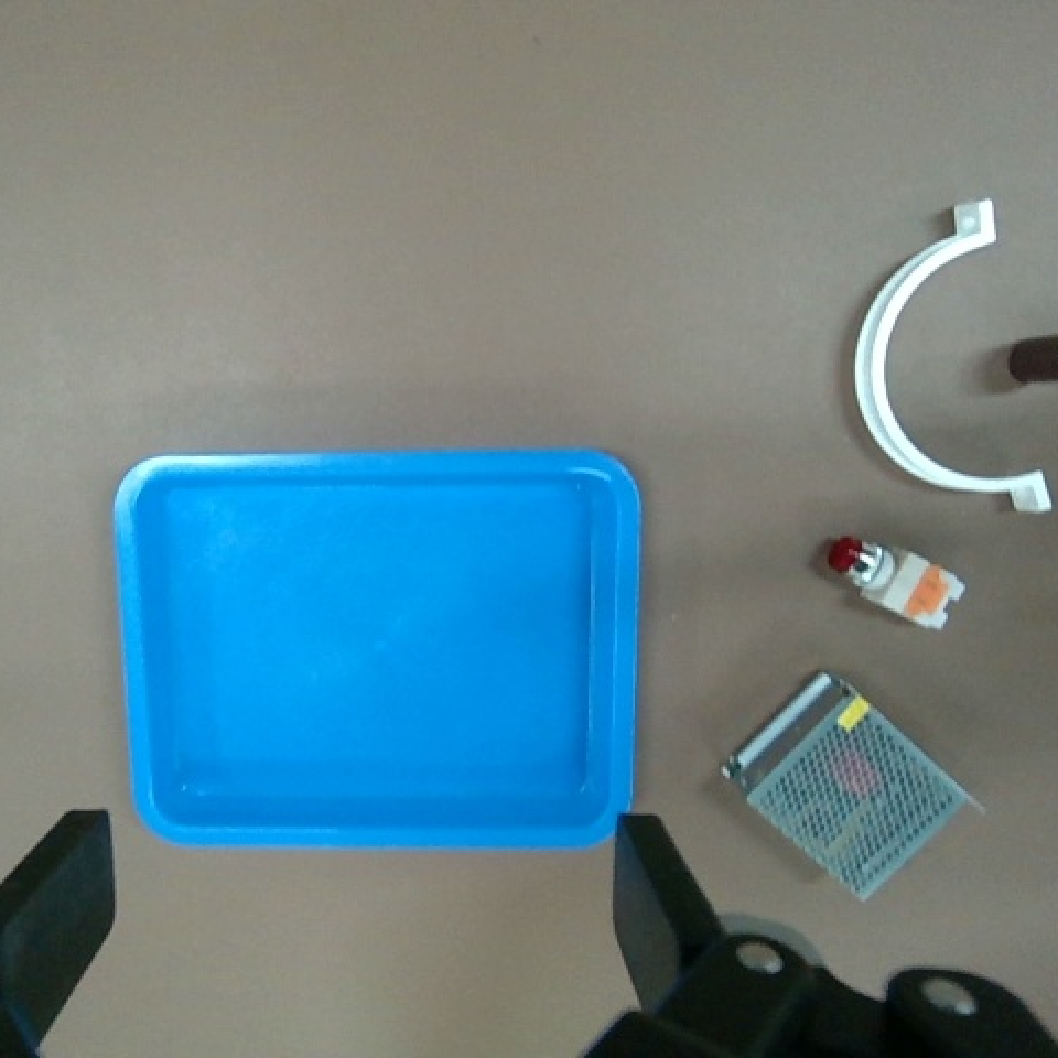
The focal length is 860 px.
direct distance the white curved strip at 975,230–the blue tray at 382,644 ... 45.3 cm
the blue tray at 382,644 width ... 33.3 cm
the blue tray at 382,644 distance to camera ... 58.2 cm
